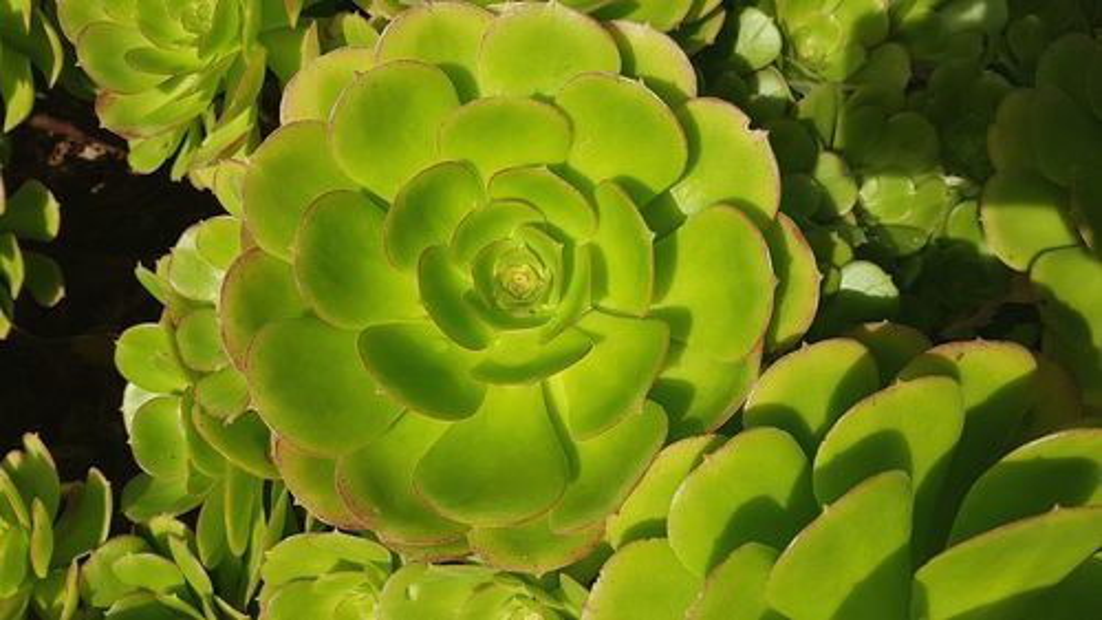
est. distance the thick fleshy leaf at <895, 444> to the small succulent rosette at <190, 391> (cm) = 26.5
depth to the small succulent rosette at <190, 391> (cm) = 66.6
the green leaf at <316, 387> depth from viewpoint (cm) = 56.5
the thick fleshy leaf at <895, 444> depth (cm) = 52.5
point <642, 115> distance from lens (cm) = 55.6
point <854, 382> depth value (cm) = 54.6
Euclidean the green leaf at <316, 387>–point <854, 382> (cm) = 16.0
point <633, 444> camera depth (cm) = 55.0
